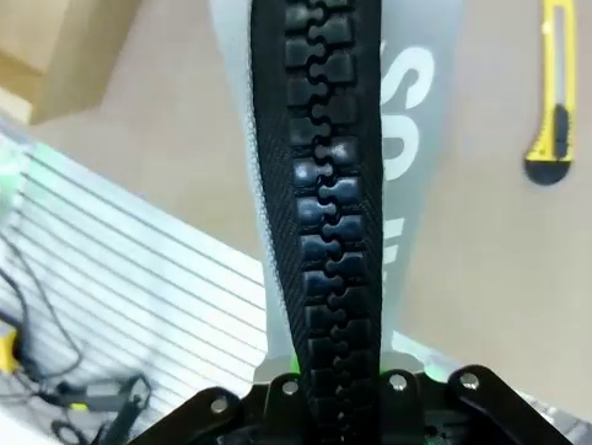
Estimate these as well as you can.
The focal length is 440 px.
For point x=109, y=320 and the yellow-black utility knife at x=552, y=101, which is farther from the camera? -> point x=109, y=320
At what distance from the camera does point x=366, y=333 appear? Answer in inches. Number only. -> 3.7
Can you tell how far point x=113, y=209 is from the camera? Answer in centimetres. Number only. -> 52.3
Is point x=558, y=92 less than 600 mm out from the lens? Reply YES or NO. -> YES
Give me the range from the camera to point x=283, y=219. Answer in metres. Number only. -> 0.090
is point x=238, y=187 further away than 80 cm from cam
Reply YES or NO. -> NO
